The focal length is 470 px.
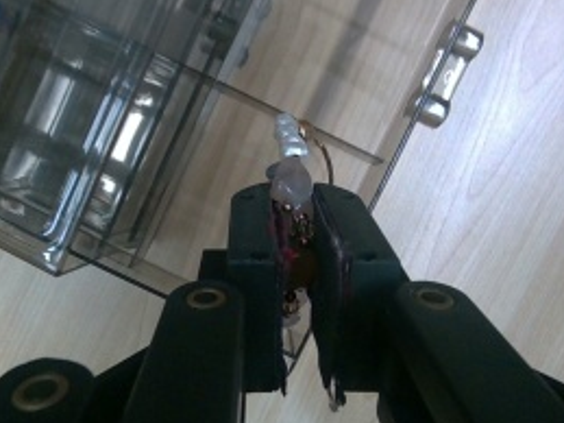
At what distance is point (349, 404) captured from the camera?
25.6 cm

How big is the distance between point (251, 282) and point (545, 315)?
0.735 ft

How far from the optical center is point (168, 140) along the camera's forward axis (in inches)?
7.60

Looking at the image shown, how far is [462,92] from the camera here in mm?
244

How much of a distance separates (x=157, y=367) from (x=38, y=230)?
4.43 inches

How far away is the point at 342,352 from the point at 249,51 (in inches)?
7.53

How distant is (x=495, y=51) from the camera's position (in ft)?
0.796

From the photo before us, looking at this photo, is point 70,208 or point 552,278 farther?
point 552,278

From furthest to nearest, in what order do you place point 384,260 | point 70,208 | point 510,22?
point 510,22 → point 70,208 → point 384,260

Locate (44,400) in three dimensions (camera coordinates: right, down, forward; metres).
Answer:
(-0.029, 0.023, 0.056)

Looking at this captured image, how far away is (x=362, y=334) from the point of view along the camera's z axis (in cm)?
8.3

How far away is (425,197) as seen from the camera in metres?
0.248

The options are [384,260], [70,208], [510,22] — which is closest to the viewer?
[384,260]

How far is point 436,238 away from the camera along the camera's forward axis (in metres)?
0.249

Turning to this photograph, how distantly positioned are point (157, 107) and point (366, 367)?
12.6 cm

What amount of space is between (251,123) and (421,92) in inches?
4.12

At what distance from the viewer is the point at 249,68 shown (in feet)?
0.804

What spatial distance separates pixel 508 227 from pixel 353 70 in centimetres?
11.2

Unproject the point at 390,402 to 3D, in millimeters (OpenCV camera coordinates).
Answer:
(17, 30, 76)

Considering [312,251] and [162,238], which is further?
[162,238]

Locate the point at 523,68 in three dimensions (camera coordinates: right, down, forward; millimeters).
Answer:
(120, -71, 243)

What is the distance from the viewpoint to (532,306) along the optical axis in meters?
0.251

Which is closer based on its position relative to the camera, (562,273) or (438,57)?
(438,57)
